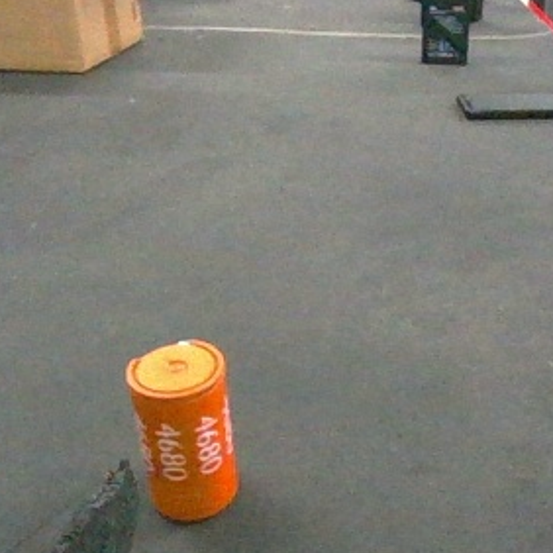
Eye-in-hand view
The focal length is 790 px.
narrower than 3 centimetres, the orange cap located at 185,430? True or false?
False

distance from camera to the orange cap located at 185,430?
I'd say 36.0 centimetres.

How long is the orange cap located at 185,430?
It comes to about 8.9 centimetres.

